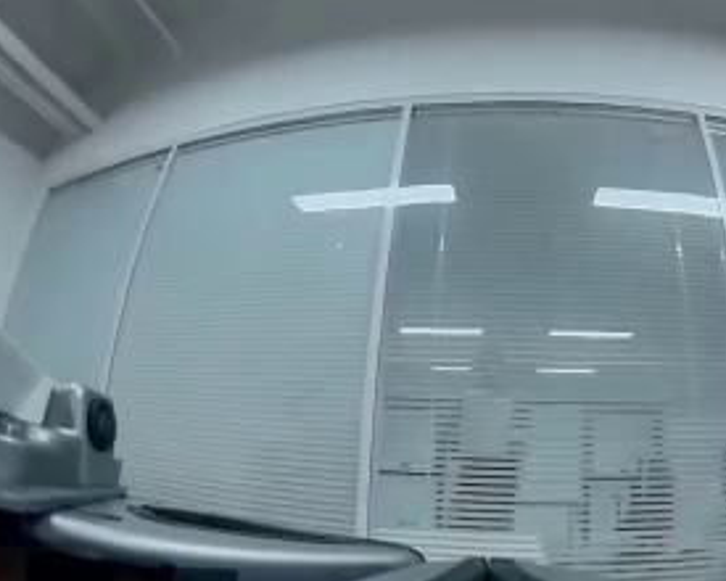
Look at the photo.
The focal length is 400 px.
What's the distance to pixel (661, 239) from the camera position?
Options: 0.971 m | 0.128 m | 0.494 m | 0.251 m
0.971 m
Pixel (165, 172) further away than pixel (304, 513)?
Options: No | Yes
Yes
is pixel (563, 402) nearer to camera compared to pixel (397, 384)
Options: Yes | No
Yes
